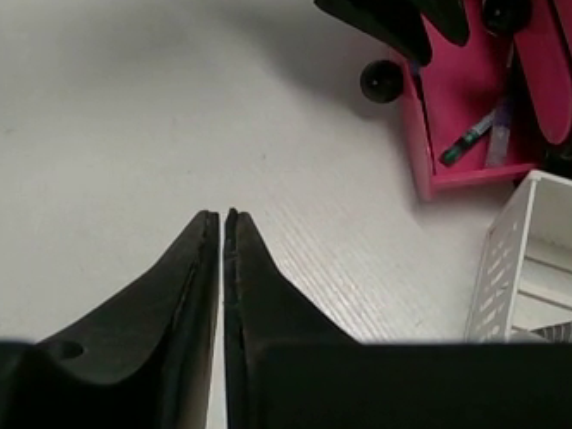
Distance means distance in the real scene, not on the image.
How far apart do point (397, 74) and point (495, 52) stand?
0.299ft

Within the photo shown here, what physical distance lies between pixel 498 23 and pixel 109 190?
0.278 metres

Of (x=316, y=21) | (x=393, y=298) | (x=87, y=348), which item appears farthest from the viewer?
(x=316, y=21)

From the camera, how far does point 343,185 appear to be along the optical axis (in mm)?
469

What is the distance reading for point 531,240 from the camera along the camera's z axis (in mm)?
442

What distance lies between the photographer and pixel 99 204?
463mm

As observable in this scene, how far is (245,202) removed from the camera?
0.464 metres

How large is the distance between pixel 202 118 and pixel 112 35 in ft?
0.354

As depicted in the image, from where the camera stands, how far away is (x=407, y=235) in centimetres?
45.5

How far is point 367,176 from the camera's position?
18.57 inches

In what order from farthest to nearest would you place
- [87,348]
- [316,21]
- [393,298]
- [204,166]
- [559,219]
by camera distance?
[316,21], [204,166], [393,298], [559,219], [87,348]

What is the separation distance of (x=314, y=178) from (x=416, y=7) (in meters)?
0.132

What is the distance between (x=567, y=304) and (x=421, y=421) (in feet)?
1.417

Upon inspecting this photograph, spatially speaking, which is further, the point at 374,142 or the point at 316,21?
the point at 316,21

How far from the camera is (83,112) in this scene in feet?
1.611

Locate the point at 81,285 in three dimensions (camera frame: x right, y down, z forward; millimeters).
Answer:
(-134, 46, 440)

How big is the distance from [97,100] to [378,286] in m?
0.245

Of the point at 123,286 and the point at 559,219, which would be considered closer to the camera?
the point at 123,286

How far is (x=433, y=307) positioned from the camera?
0.437 m

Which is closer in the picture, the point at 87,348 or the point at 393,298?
the point at 87,348

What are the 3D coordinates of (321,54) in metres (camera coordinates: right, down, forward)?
(0.027, -0.123, 0.511)

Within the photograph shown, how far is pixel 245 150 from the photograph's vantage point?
479 mm

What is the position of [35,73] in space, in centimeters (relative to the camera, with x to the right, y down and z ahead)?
(-19.4, -10.9, 50.5)
